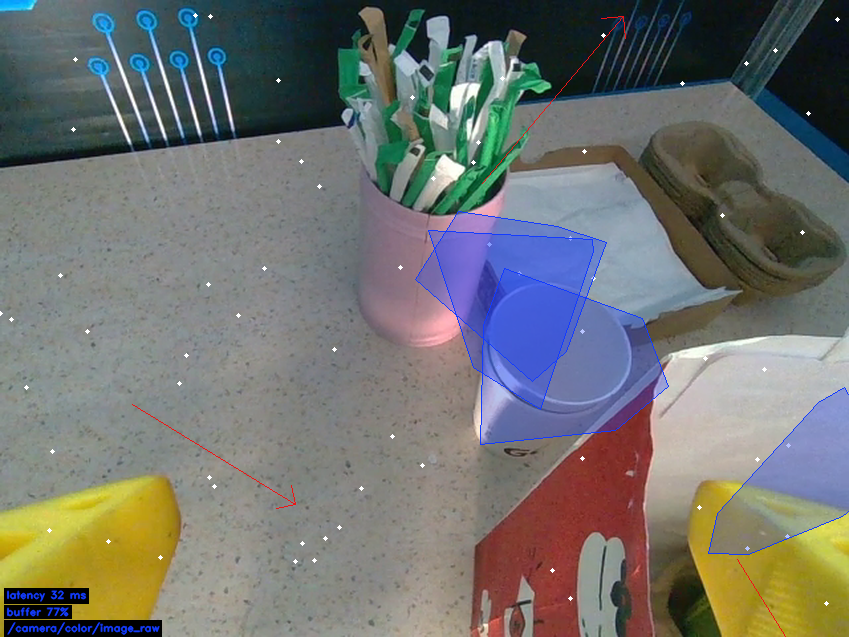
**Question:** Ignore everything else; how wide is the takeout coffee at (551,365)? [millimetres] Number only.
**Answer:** 84

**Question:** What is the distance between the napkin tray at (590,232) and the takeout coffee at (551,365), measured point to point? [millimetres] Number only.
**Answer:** 185

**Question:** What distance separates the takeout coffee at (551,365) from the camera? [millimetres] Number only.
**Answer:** 385

